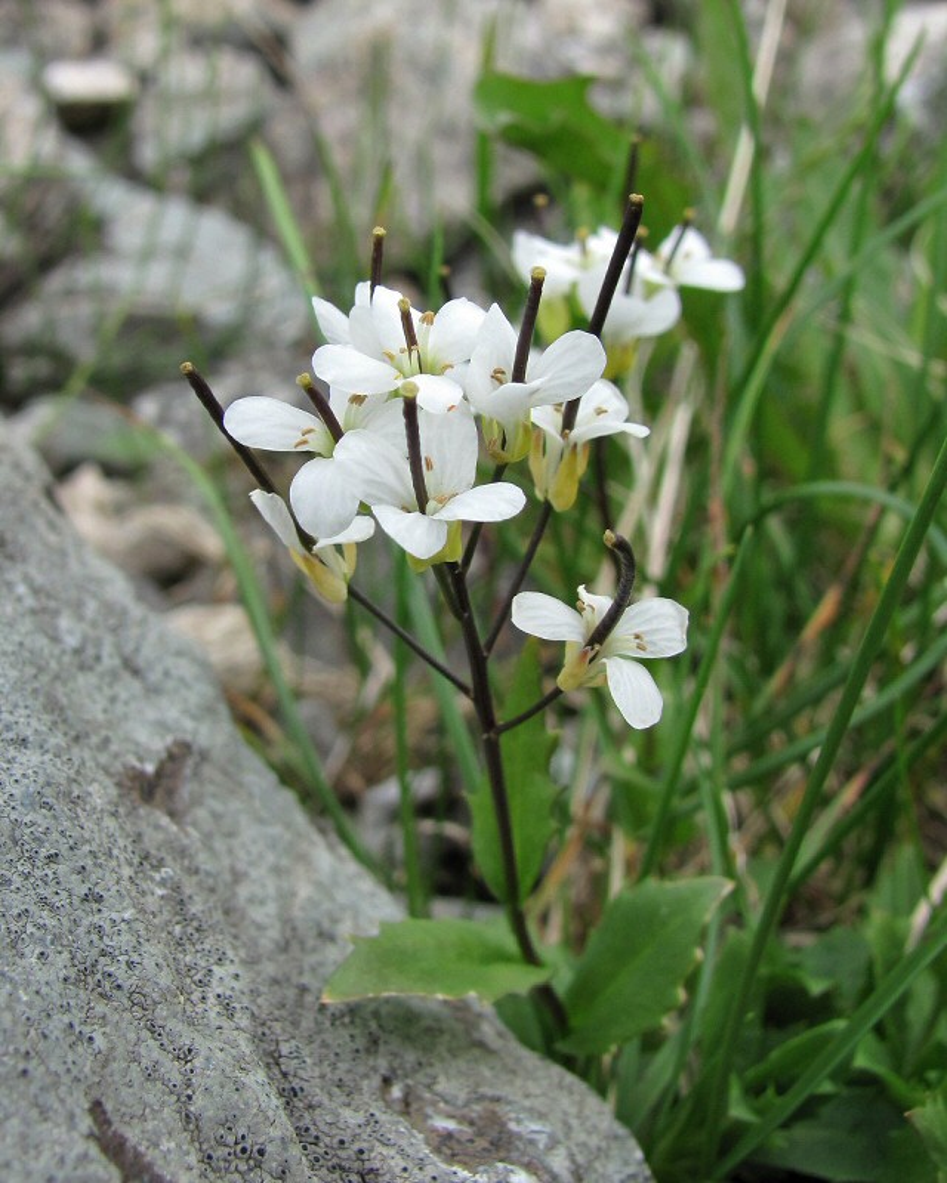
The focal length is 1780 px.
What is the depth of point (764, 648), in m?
0.29
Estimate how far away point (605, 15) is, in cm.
56.8
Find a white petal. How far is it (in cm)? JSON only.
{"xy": [275, 426], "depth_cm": 17.1}
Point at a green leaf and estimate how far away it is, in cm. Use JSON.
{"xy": [520, 788], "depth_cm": 20.5}
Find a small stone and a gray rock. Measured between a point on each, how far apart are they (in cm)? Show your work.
Small stone: pixel (89, 90), depth ≈ 52.9 cm
Gray rock: pixel (199, 107), depth ≈ 51.9 cm
Difference across the image ≈ 3.5 cm
Depth difference = 52.9 - 51.9 = 1.0 cm
Straight-line distance = √(difference across the image² + depth difference²) = √(3.5² + 1.0²) = 3.6 cm
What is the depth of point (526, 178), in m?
0.48
